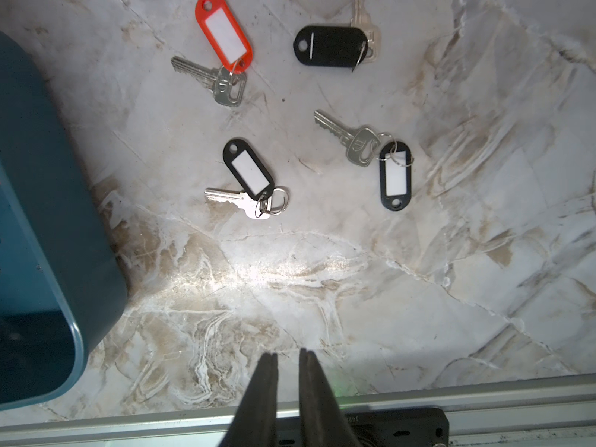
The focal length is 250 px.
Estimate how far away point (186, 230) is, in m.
0.206
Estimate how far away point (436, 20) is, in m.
0.166
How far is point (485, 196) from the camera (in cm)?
19.3
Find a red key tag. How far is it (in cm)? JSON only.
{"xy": [218, 24], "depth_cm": 16.7}
